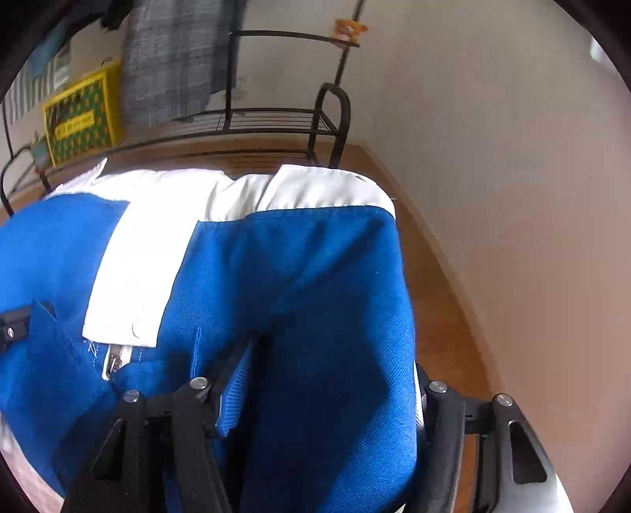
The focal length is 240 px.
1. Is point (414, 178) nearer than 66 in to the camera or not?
yes
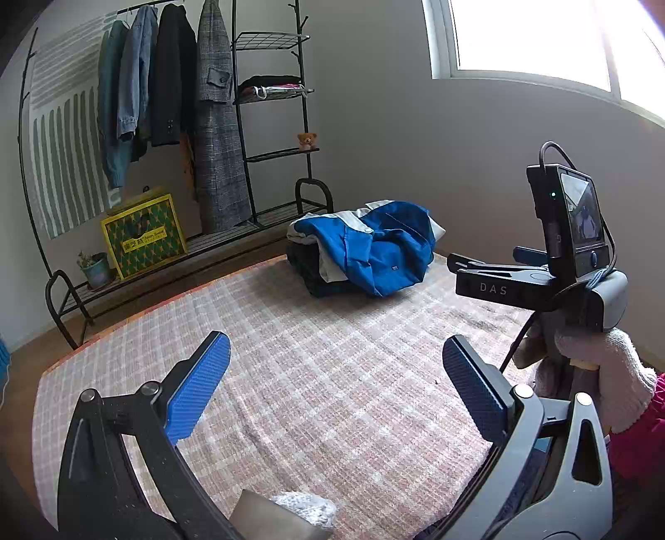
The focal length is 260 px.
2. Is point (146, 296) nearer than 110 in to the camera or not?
yes
